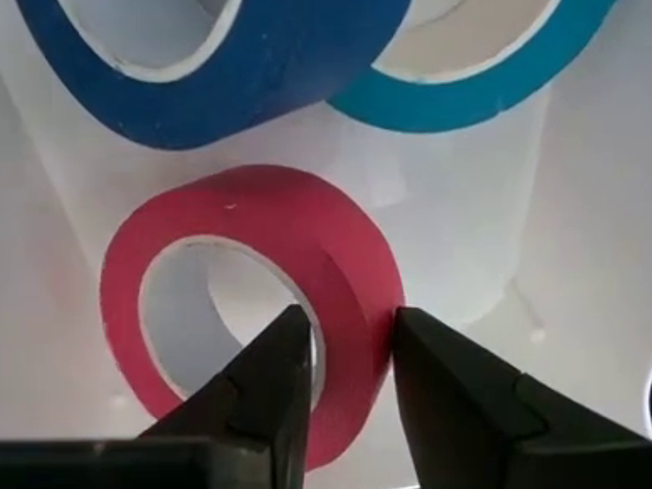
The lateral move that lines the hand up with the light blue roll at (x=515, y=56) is 0.029 meters to the right.
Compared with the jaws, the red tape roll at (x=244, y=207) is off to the left.
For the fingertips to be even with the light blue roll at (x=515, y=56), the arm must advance 0.006 meters.
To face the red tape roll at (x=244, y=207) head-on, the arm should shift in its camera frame up.
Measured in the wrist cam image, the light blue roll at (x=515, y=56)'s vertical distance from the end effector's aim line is 0.051 meters up.
